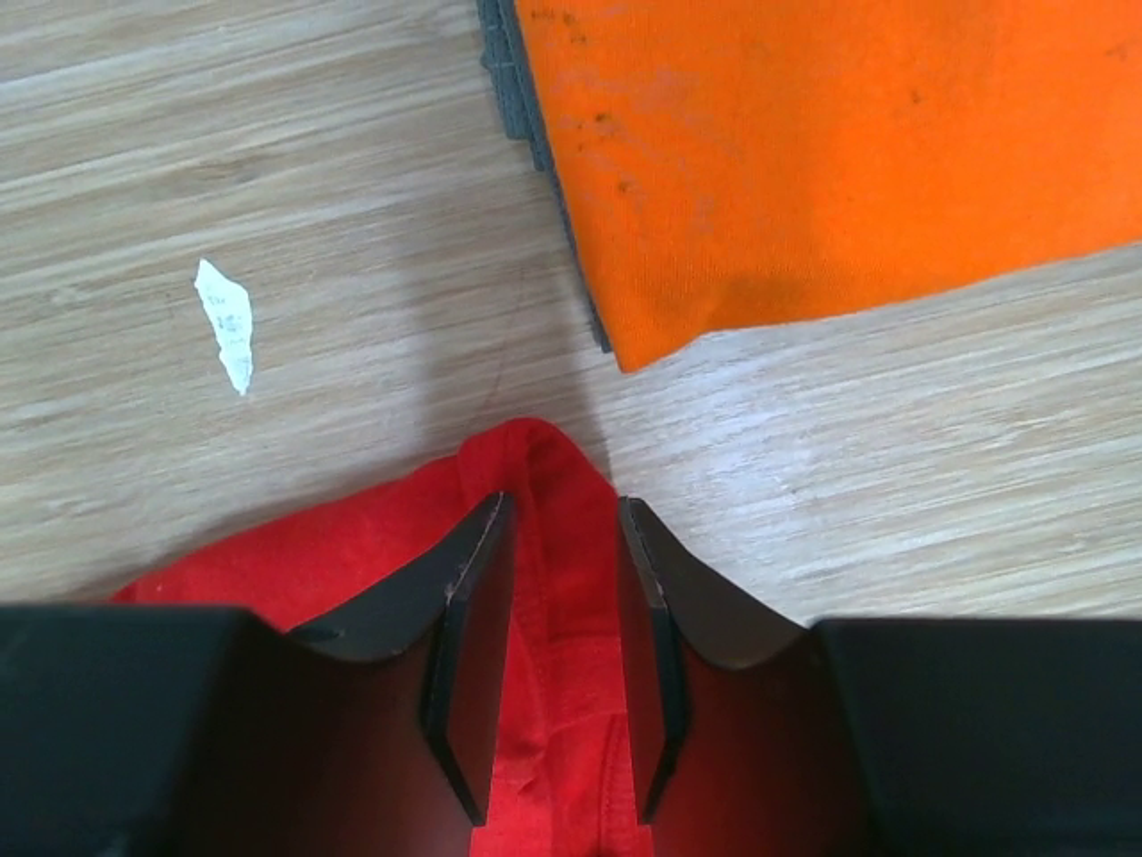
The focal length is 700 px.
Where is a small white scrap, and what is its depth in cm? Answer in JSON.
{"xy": [223, 299], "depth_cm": 15.1}
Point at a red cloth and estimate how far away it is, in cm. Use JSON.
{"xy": [561, 781], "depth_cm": 17.4}
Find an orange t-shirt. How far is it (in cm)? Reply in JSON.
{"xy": [771, 161], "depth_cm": 11.9}
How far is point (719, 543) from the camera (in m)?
0.173
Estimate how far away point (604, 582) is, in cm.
16.5
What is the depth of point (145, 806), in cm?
3.0
